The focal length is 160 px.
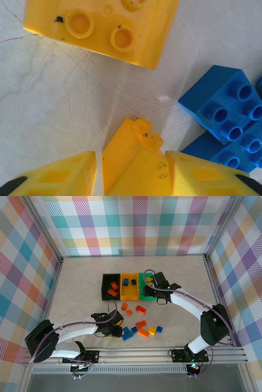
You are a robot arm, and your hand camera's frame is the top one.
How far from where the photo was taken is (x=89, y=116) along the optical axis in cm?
9.0

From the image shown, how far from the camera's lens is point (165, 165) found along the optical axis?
76 mm

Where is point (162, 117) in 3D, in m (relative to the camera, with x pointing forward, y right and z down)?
(0.100, 0.021, 0.011)

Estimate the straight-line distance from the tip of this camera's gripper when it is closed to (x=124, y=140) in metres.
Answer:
0.015

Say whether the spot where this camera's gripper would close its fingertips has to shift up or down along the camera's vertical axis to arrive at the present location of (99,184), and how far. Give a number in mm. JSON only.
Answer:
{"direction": "down", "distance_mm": 23}

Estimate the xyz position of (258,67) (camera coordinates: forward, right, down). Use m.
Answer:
(0.103, 0.084, -0.020)

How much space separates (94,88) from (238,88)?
0.073 metres

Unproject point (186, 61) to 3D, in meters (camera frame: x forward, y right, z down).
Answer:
(0.092, 0.033, -0.021)

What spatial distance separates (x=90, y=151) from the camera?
0.282 ft

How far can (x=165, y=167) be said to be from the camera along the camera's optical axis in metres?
0.076

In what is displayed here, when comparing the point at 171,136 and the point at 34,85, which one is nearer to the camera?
the point at 34,85

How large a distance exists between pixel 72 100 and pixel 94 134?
0.024 m

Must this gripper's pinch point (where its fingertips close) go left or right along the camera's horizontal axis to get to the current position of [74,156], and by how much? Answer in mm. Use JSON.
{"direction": "left", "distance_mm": 28}

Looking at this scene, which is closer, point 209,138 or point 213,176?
point 213,176

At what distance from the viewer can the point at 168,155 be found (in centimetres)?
8.3

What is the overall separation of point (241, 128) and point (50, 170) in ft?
0.318

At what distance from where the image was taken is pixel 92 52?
8.0 centimetres

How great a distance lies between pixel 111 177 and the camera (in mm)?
80

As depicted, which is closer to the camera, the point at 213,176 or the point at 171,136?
the point at 213,176

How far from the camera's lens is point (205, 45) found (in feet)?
0.298

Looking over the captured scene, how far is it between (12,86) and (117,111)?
0.177 ft

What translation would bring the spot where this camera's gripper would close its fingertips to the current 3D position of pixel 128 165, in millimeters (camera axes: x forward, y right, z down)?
(-20, -1, -5)

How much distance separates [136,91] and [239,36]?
0.227ft

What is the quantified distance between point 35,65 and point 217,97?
0.301 feet

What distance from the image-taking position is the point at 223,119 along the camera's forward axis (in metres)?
0.081
